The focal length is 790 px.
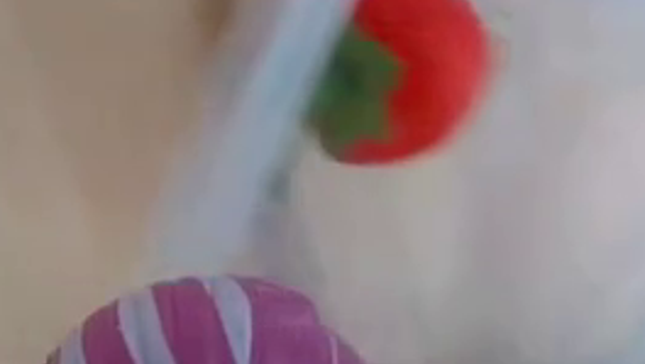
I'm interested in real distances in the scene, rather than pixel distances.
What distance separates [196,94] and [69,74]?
29 millimetres

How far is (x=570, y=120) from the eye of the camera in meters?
0.23

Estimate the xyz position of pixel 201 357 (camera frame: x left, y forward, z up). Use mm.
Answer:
(15, 95, -21)

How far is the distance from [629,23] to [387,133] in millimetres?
98

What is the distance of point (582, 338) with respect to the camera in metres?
0.28

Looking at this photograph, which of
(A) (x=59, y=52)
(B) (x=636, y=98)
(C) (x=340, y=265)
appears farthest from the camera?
(B) (x=636, y=98)

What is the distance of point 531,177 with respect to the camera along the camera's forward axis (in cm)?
23.6

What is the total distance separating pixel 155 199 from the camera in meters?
0.18

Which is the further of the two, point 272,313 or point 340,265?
point 340,265

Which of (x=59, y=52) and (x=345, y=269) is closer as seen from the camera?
(x=59, y=52)

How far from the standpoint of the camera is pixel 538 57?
22.0cm

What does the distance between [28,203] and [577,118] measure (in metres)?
0.15

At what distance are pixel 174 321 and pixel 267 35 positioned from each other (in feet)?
0.30

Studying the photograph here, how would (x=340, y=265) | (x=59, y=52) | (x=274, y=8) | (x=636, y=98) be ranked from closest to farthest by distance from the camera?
(x=59, y=52)
(x=274, y=8)
(x=340, y=265)
(x=636, y=98)

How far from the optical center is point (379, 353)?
9.22 inches

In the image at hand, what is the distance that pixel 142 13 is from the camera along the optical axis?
0.531ft

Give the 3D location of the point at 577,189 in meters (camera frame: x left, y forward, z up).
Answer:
(-0.070, 0.246, -0.003)

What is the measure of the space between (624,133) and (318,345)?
0.17 metres

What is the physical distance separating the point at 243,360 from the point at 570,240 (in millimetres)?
177

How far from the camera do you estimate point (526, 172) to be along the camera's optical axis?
0.767 ft

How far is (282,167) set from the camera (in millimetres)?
194

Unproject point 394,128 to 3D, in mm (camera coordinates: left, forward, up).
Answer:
(-13, 161, 10)

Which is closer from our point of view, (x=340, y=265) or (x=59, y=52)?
(x=59, y=52)
